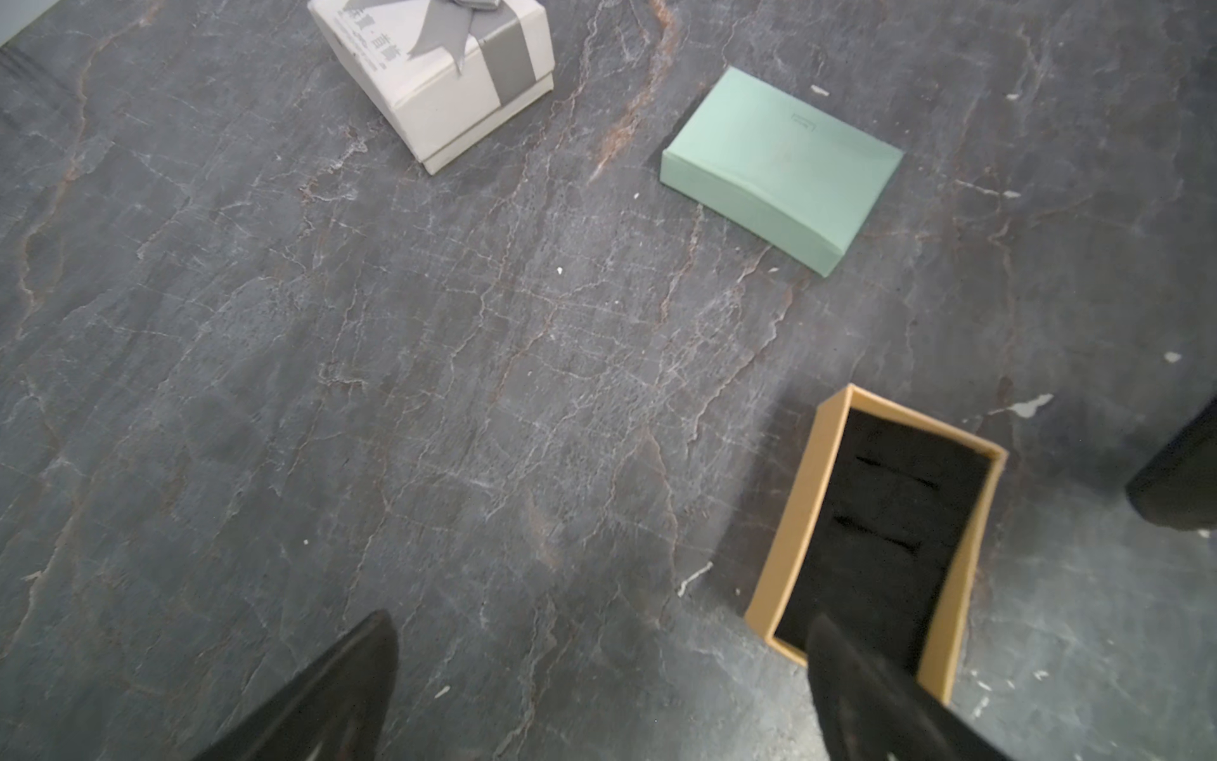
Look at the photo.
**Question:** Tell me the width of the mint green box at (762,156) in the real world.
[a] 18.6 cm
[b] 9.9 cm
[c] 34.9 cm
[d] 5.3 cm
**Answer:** [d] 5.3 cm

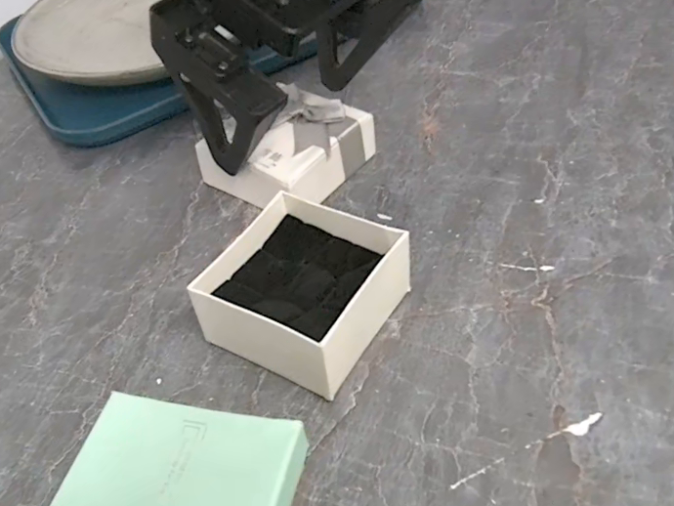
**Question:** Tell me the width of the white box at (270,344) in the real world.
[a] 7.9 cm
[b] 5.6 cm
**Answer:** [a] 7.9 cm

